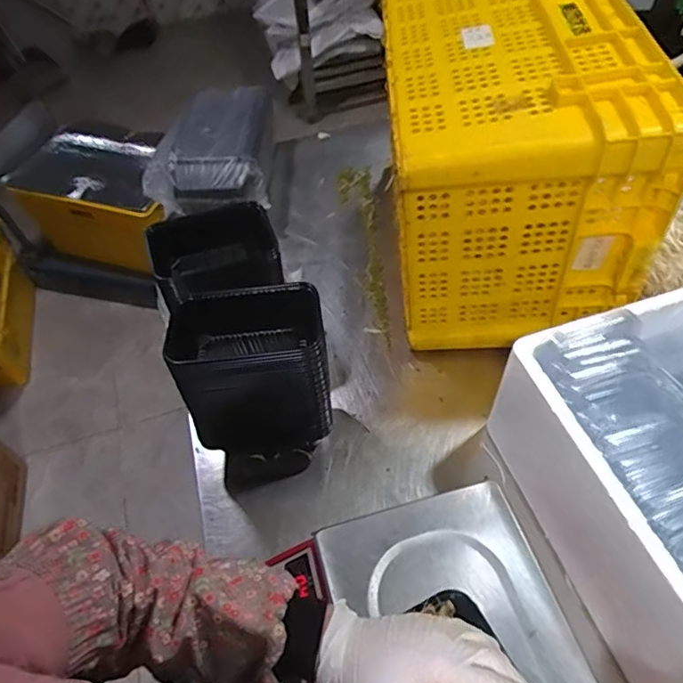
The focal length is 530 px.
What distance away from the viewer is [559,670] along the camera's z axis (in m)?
0.498

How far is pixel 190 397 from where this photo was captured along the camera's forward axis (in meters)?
0.619

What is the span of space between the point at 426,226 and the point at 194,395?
13.99 inches

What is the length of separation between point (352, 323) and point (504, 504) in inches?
16.38

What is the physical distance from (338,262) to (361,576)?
608 millimetres

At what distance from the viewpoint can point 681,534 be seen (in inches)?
20.53

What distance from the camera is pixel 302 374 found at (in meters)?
0.630

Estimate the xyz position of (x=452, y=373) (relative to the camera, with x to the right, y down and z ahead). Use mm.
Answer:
(177, 51, 854)

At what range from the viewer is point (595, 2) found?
0.735 meters

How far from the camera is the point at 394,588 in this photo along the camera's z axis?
55.9cm

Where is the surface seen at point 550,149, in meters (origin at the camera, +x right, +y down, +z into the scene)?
(0.226, -0.208, 0.582)

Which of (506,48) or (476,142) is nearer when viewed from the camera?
(476,142)

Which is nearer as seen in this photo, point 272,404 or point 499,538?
point 499,538

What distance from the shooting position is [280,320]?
27.41 inches

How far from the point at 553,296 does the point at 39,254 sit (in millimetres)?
1828

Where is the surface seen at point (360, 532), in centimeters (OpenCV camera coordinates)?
(2.0, 21.4, 59.6)

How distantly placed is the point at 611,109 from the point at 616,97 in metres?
0.025

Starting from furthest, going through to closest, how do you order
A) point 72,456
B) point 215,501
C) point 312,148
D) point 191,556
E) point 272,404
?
point 72,456 > point 312,148 > point 215,501 > point 272,404 > point 191,556

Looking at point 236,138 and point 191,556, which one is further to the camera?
point 236,138

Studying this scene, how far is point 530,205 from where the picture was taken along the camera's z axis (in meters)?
0.654

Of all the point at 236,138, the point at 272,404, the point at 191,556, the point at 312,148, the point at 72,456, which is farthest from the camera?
the point at 72,456

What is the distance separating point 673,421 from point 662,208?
246mm

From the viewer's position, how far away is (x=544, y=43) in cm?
70.0
